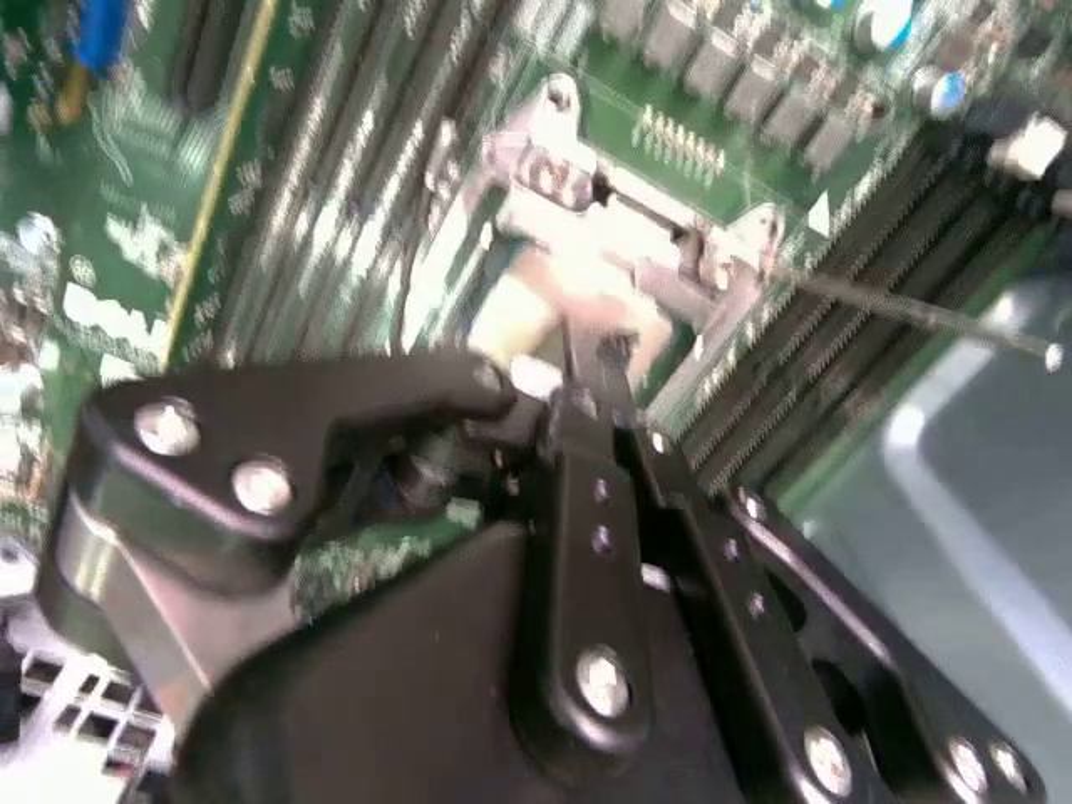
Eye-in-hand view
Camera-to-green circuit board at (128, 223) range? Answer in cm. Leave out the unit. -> 15.3
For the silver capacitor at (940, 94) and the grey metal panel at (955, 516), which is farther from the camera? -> grey metal panel
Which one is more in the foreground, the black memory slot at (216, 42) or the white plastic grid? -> black memory slot
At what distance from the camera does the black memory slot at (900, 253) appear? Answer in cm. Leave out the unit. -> 15.6
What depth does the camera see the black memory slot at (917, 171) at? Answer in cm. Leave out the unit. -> 14.6
